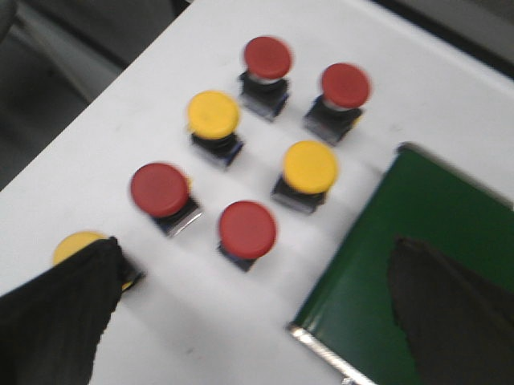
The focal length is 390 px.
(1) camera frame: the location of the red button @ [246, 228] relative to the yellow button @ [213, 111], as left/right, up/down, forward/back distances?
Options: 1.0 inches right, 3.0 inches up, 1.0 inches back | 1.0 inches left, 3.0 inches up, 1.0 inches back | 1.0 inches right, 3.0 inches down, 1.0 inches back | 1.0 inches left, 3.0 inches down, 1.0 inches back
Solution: 1.0 inches right, 3.0 inches down, 1.0 inches back
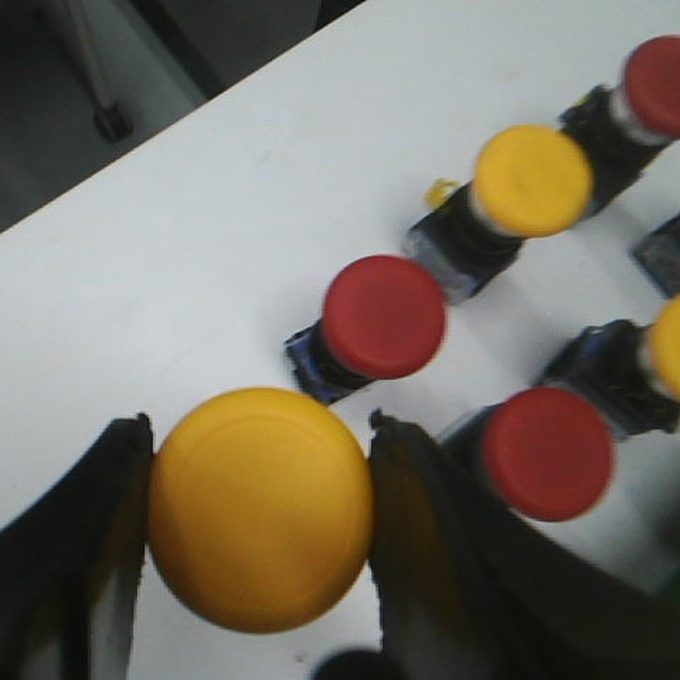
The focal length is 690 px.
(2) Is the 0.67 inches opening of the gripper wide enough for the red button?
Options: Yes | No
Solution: No
